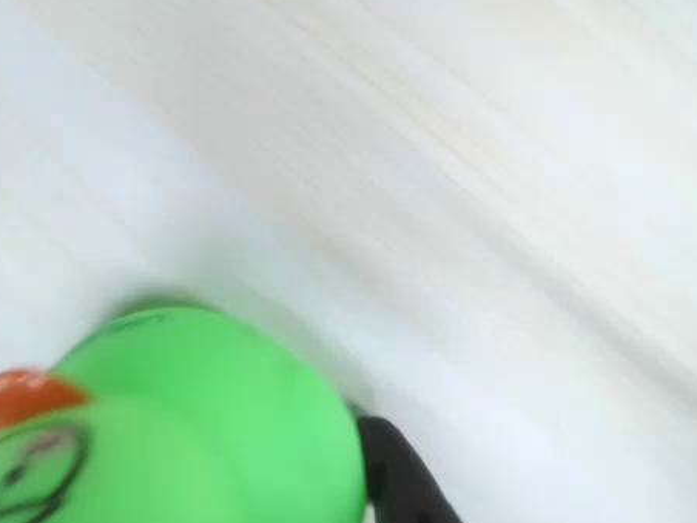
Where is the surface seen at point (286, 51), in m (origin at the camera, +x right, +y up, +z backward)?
(-0.012, 0.041, -0.106)

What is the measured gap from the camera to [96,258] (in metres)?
0.11

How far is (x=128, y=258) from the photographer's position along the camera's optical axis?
0.11 m

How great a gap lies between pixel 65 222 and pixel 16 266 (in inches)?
0.56

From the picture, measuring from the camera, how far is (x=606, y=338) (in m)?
0.12

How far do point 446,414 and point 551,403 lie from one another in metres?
0.02

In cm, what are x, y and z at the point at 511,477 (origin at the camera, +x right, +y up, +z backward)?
(3.4, -4.7, -12.3)

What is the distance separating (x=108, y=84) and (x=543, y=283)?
0.10 metres

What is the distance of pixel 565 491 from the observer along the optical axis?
4.90 inches

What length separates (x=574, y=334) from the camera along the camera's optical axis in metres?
0.12

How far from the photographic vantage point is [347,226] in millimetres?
113

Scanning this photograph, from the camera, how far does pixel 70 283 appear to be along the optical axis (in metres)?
0.11

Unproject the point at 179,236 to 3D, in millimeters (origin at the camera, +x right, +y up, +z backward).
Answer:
(-35, 5, -109)

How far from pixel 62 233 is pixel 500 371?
0.10 m

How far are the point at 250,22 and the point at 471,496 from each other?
10.8 cm

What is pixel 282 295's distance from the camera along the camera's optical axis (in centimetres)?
11.4

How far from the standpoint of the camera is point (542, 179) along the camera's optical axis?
114mm

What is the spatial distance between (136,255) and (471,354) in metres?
0.07
